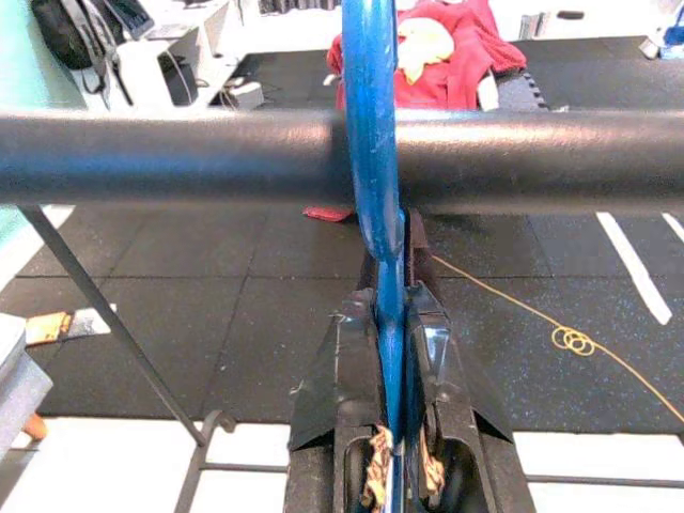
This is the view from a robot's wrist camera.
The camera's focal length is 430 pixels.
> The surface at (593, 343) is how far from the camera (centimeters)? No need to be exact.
About 101 cm.
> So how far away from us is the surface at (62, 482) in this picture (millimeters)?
Somewhere near 881 mm.
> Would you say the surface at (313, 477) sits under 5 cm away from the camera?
No.
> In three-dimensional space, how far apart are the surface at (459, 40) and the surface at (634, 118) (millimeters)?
It comes to 1237 mm.
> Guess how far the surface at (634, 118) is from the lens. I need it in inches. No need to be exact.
Depth: 4 in.
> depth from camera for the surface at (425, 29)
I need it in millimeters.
About 1175 mm.
